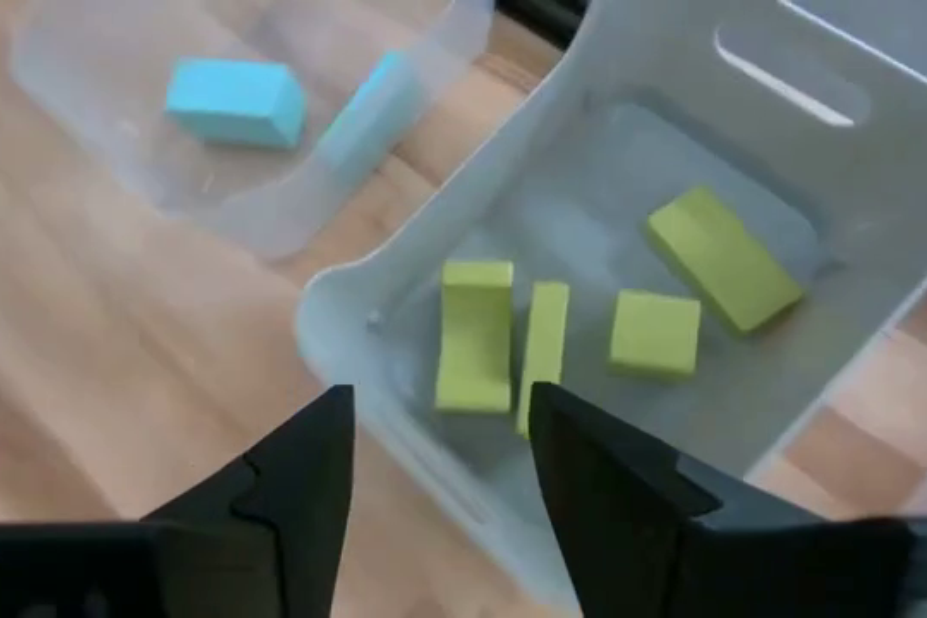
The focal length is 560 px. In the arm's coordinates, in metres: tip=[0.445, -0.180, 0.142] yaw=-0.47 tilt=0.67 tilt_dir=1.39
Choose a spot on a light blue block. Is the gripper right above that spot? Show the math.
Light blue block: at (236, 100)
Going straight down, the gripper lands at: (492, 440)
Gap right in the image ~ -0.113 m
Gap up in the image ~ 0.157 m
Image right, in the arm's axes = (cos(yaw), sin(yaw)) = (cos(-0.47), sin(-0.47)) = (0.892, -0.453)
Image up, in the arm's axes = (-sin(yaw), cos(yaw)) = (0.453, 0.892)
Move = gap right * image right + gap up * image up = -0.113 * (0.892, -0.453) + 0.157 * (0.453, 0.892) = (-0.030, 0.191) m
New position = tip + move = (0.445, -0.180) + (-0.030, 0.191) = (0.415, 0.011) m
Distance to move = sqrt((-0.030)**2 + 0.191**2) = 0.193 m
Lined up (within 0.02 m)? 0.193 >= 0.02, so no
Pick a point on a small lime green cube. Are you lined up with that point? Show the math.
Small lime green cube: at (654, 332)
Going straight down, the gripper lands at: (492, 440)
Gap right in the image ~ 0.065 m
Gap up in the image ~ 0.038 m
Image right, in the arm's axes = (cos(yaw), sin(yaw)) = (cos(-0.47), sin(-0.47)) = (0.892, -0.453)
Image up, in the arm's axes = (-sin(yaw), cos(yaw)) = (0.453, 0.892)
Move = gap right * image right + gap up * image up = 0.065 * (0.892, -0.453) + 0.038 * (0.453, 0.892) = (0.075, 0.004) m
New position = tip + move = (0.445, -0.180) + (0.075, 0.004) = (0.520, -0.176) m
Distance to move = sqrt(0.075**2 + 0.004**2) = 0.075 m
Lined up (within 0.02 m)? 0.075 >= 0.02, so no
